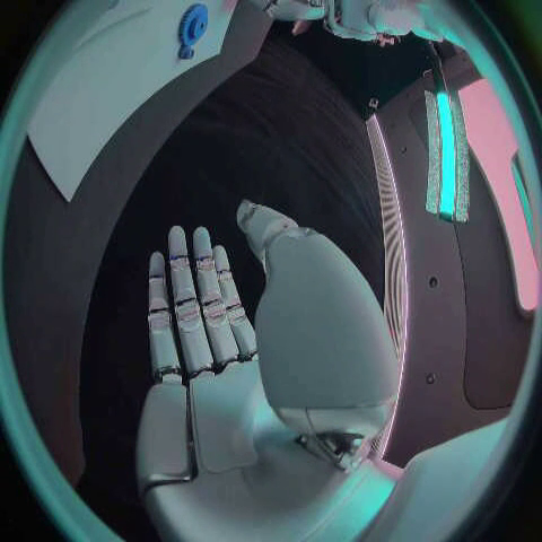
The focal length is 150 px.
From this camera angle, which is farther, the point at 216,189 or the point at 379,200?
the point at 379,200

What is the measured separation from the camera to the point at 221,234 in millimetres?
618

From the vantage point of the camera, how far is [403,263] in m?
1.111

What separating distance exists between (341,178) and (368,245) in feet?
1.658

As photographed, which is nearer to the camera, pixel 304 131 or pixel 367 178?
pixel 304 131

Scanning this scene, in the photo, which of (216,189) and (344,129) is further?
(344,129)

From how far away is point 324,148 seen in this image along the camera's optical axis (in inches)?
41.77

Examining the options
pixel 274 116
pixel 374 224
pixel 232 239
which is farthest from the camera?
pixel 374 224

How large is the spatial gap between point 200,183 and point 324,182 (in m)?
0.826

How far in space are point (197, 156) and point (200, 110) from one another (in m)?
0.318

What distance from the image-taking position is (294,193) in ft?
2.728

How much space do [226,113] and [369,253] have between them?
134.8 cm

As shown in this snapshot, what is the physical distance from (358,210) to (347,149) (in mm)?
601

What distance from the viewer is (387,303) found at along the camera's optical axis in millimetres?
1084

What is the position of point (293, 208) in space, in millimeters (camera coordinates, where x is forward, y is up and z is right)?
(811, 280, 141)

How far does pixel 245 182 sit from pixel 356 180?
3.728 feet

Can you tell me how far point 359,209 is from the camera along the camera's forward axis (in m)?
1.142

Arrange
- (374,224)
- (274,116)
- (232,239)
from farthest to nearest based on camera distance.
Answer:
1. (374,224)
2. (274,116)
3. (232,239)

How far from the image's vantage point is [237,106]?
0.756 m

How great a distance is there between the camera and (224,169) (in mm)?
662

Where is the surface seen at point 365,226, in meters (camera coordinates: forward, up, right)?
(1.143, 0.313, 0.849)

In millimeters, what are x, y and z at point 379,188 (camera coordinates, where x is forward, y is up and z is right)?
(1416, 794, 1336)

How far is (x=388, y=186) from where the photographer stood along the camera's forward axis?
136.5 centimetres
